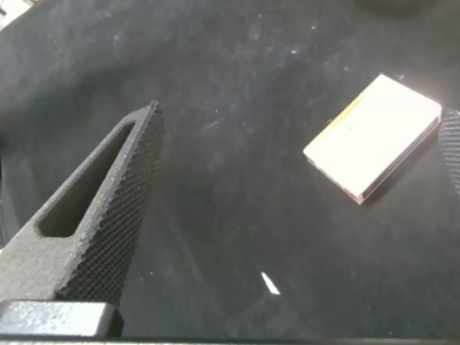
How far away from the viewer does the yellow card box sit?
About 30.0 centimetres.
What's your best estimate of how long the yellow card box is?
About 9.8 centimetres.
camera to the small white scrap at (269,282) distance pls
About 28.7 centimetres.
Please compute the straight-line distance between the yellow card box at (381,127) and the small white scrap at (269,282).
About 14.7 centimetres.
